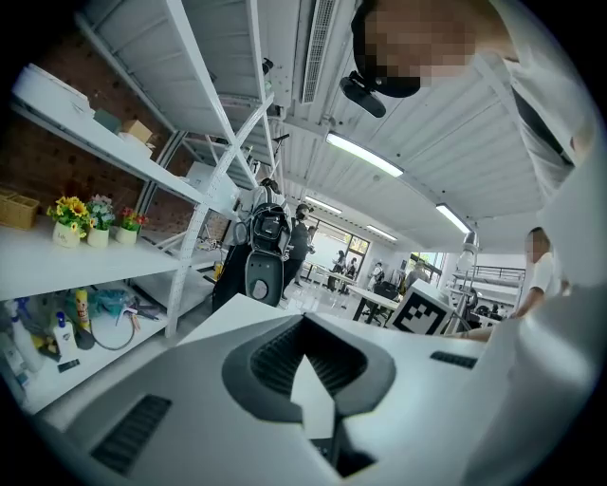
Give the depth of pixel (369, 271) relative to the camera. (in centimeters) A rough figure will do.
Depth: 453 centimeters.
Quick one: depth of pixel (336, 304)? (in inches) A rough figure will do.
Pixel (336, 304) sits about 134 inches away.
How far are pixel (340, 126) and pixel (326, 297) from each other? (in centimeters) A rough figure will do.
~376 centimeters
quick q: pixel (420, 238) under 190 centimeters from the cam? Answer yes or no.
no
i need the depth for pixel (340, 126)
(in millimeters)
It's about 1782 millimeters away.
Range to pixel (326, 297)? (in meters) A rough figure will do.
Its depth is about 3.69 meters.
